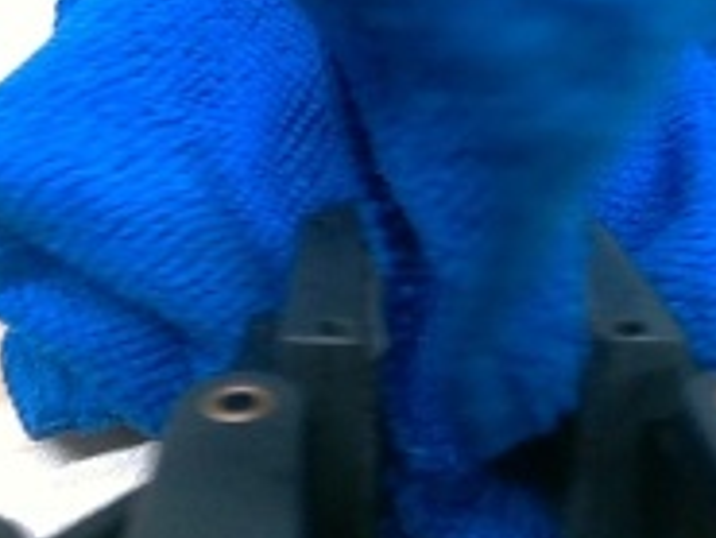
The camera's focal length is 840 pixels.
* **point (493, 419) distance from viewpoint:** 8 cm
* **lens-to-point (106, 63) distance:** 9 cm
* **d(point (106, 63), point (493, 419)):** 5 cm
